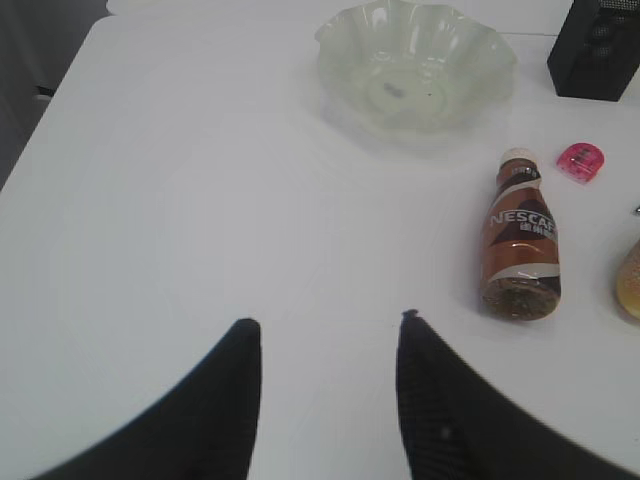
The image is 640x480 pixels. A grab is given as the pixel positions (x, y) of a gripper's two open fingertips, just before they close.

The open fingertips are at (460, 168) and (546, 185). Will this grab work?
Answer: No

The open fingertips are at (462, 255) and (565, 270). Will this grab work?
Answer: Yes

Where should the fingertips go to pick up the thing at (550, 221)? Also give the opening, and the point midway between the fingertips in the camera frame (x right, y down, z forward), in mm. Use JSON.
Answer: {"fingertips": [[463, 215], [563, 232]], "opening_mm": 83, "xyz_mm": [164, 0, 421]}

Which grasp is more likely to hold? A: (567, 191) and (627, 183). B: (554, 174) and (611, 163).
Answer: B

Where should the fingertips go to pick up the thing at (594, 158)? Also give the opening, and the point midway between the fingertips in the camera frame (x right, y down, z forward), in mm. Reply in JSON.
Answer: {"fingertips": [[551, 150], [608, 177]], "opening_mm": 59, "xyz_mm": [262, -61, 502]}

